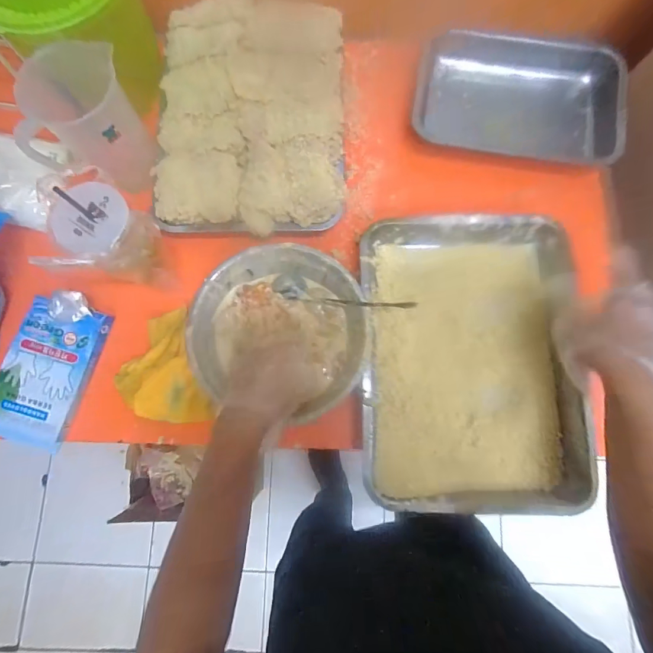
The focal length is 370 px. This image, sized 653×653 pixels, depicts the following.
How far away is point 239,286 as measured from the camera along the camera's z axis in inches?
20.76

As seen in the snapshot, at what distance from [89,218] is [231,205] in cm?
17.5

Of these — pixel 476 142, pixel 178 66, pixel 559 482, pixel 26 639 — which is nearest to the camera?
pixel 559 482

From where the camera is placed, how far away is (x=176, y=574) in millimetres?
337

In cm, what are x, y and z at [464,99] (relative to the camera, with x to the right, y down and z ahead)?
(23.4, -38.6, 62.3)

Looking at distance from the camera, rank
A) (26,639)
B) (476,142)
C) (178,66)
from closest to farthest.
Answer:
(178,66) < (476,142) < (26,639)

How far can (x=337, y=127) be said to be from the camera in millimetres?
531

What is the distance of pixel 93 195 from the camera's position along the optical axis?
0.422 meters

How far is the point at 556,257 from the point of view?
523 mm

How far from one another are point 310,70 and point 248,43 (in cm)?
9.5

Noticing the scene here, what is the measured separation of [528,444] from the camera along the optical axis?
1.640ft

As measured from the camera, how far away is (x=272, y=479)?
1354mm

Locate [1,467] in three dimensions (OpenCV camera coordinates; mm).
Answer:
(-1430, 618, 1605)

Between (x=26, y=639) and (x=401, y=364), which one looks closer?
(x=401, y=364)

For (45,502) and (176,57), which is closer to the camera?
(176,57)

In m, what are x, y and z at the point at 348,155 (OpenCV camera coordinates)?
(0.036, -0.281, 0.602)

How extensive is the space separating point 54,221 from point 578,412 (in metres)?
0.678

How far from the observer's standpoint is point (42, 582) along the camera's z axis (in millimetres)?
1321

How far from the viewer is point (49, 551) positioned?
1.347 meters

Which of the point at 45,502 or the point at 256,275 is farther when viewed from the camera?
the point at 45,502

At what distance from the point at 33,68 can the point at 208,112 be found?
0.201m

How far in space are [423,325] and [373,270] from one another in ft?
0.352

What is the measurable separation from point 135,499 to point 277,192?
42.31 inches
